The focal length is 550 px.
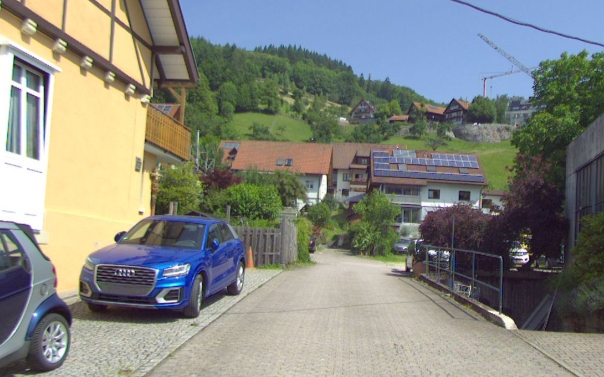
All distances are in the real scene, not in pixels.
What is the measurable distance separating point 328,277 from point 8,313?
1190cm

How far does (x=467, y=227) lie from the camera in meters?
19.4

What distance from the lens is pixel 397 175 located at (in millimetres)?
70187

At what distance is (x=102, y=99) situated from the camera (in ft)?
38.1

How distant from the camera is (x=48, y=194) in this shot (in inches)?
395

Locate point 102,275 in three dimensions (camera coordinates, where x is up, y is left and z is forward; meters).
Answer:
(-1.25, 2.91, 8.24)

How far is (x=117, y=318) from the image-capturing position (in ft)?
27.3

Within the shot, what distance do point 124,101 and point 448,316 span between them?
8.10m

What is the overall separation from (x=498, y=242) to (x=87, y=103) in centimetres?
1427

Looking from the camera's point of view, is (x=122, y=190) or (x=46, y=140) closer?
(x=46, y=140)

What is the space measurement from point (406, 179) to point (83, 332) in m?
64.3

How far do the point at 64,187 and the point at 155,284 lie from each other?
3536mm

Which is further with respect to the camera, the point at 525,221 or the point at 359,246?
the point at 359,246

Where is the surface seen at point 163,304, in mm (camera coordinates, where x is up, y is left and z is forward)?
(-1630, 2007, 8051)

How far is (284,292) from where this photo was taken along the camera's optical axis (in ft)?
39.6

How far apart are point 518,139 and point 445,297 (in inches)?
1482

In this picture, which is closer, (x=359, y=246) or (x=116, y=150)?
(x=116, y=150)

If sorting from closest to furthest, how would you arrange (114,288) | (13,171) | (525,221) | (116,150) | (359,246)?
(114,288), (13,171), (116,150), (525,221), (359,246)

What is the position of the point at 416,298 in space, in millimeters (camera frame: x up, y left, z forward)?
(-2290, -2485, 11655)

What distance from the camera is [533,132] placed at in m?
44.9

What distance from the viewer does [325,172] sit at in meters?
75.1

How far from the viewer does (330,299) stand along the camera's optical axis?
1115cm

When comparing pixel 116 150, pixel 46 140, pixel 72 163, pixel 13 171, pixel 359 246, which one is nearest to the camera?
pixel 13 171
